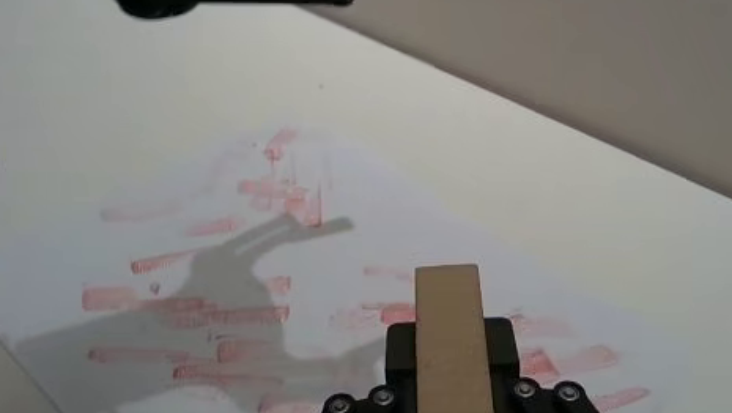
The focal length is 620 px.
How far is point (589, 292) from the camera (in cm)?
32.7
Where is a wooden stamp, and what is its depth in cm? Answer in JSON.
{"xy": [451, 353], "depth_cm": 15.1}
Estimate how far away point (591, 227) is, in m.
0.37
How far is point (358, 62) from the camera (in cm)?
48.9
